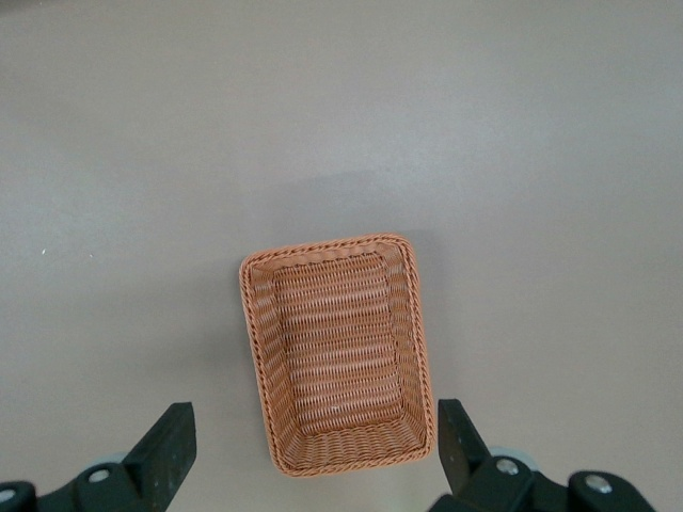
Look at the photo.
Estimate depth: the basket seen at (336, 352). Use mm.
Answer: Roughly 626 millimetres.
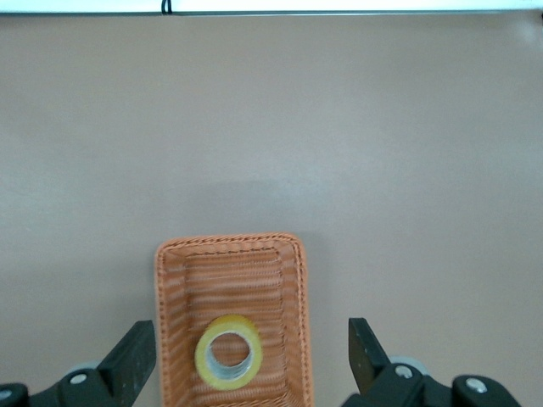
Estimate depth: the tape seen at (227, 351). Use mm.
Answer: Roughly 569 millimetres.
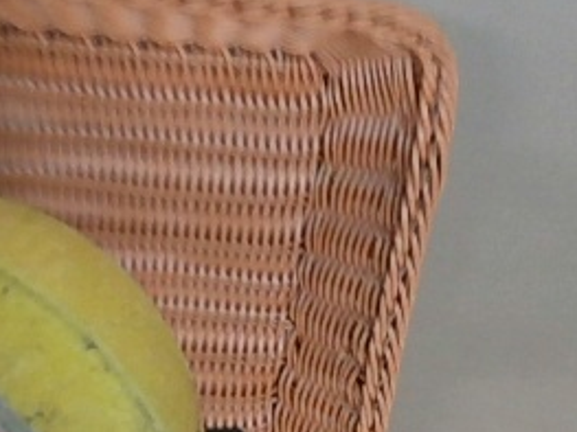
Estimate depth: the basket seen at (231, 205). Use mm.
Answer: Roughly 393 millimetres.
